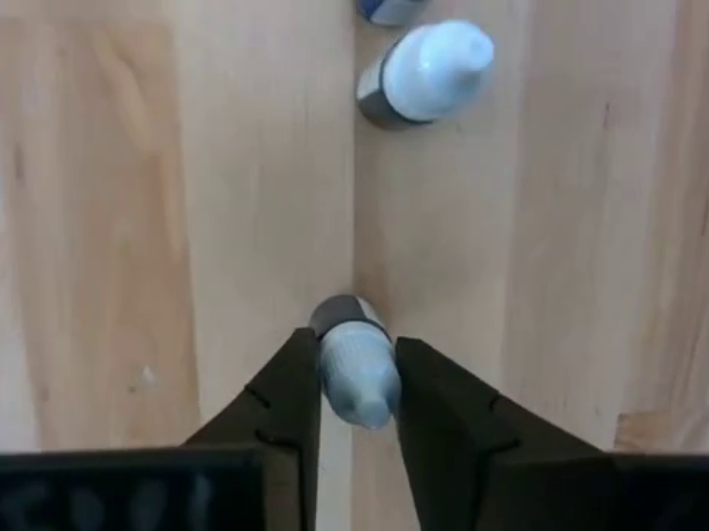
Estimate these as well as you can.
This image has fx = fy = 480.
how much farther is pixel (689, 370) compared to pixel (338, 157)
Answer in cm. Use a full sentence. -> Pixel (689, 370) is more remote from the camera than pixel (338, 157) by 4.2 centimetres.
What's the camera depth reading for the white cap located at (350, 362) (cm)? Use a full sentence. -> The camera depth at the white cap located at (350, 362) is 9.5 centimetres.
Compare the depth of pixel (593, 331) and pixel (684, 450). Which is farther? Use a full sentence. -> Of pixel (593, 331) and pixel (684, 450), the one with the larger depth is pixel (684, 450).
Depth reading at pixel (557, 210) (cm)? Use a full sentence. -> The estimated depth of pixel (557, 210) from the camera is 14.3 centimetres.
Please report the distance between the lens and pixel (129, 288). Answer in cm. Use a full sentence. -> Pixel (129, 288) appears at a camera distance of 12.0 centimetres.
What distance separates pixel (284, 248) from the camera (cm)? Use a full sentence. -> Along the camera's viewing axis, pixel (284, 248) is 12.8 centimetres out.
I want to know how far pixel (593, 331) is from the white cap located at (350, 362). Answer in cm. Use a full sentence. -> The direct distance between pixel (593, 331) and the white cap located at (350, 362) works out to 9.7 centimetres.
